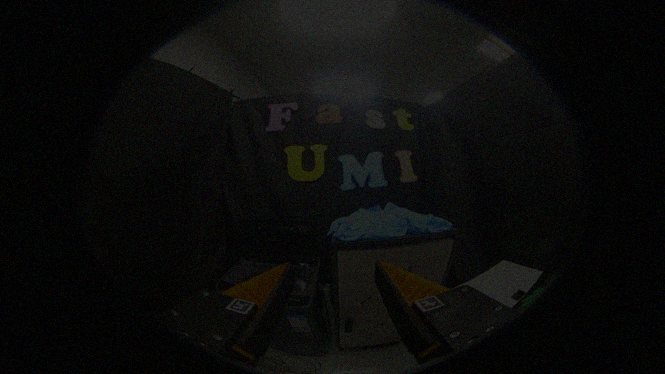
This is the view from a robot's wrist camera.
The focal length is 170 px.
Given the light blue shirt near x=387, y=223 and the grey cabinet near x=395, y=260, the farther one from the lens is the light blue shirt.
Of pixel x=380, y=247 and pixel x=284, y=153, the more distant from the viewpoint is pixel x=284, y=153.
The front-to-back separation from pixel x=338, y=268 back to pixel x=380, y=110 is 92.5cm.
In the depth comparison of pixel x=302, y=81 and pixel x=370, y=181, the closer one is pixel x=370, y=181.
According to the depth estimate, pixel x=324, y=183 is 123.7cm from the camera.
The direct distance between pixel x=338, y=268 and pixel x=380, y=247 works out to 12.7cm.
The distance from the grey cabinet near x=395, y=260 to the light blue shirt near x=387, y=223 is 13.5cm.
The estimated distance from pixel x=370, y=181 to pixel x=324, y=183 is 34.5cm.
